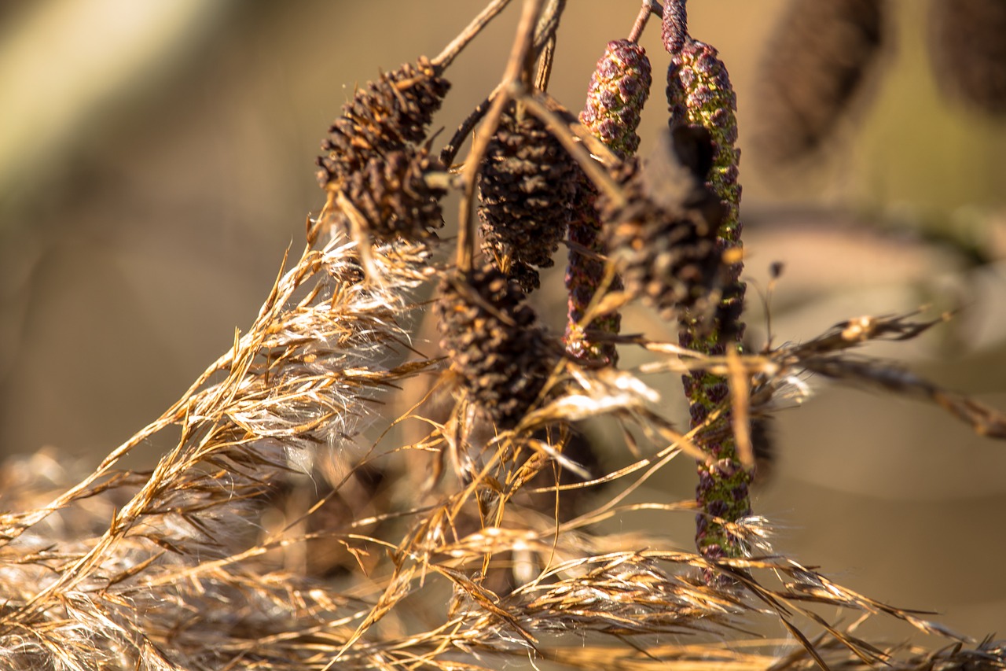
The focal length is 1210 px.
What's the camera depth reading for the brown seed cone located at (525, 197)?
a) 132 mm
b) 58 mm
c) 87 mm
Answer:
a
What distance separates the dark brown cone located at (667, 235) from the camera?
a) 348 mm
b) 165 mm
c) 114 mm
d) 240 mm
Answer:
c
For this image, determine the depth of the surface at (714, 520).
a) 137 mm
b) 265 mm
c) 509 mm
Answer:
a
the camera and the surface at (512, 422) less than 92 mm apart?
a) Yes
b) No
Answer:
b
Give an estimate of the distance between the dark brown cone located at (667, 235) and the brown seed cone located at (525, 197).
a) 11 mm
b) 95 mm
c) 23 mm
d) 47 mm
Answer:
c
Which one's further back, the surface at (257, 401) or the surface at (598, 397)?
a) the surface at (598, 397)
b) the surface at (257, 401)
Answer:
b
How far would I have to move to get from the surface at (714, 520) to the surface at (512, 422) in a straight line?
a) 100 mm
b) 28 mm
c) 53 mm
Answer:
b
